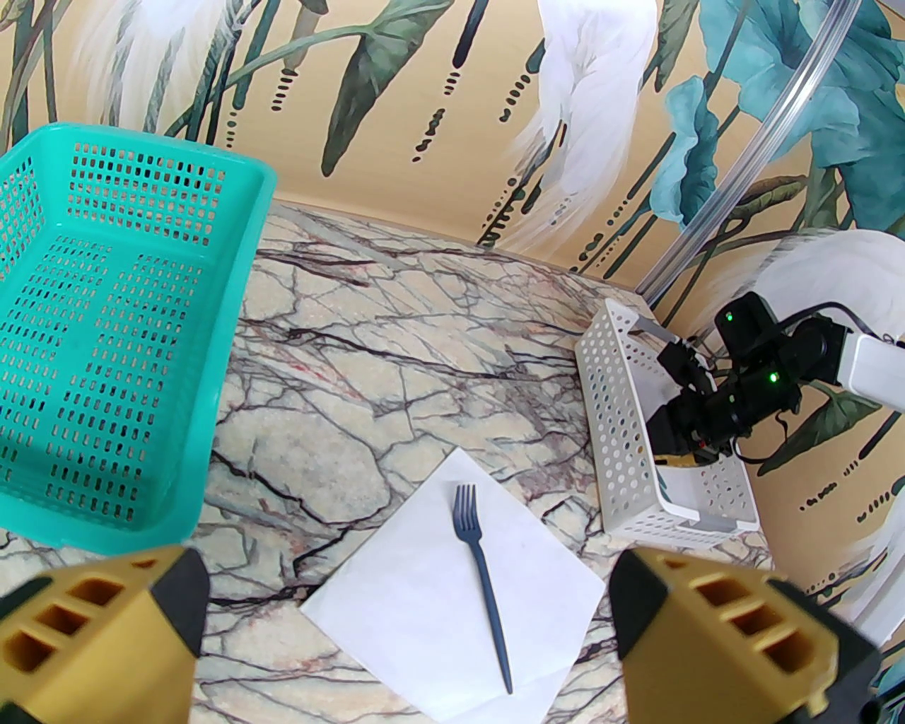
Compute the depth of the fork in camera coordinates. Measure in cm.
35.4
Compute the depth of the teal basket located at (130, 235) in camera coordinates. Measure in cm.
38.5
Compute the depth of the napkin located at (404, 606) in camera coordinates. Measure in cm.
29.0
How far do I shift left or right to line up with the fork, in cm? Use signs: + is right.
+5.7
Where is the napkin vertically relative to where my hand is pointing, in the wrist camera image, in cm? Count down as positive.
+20.9
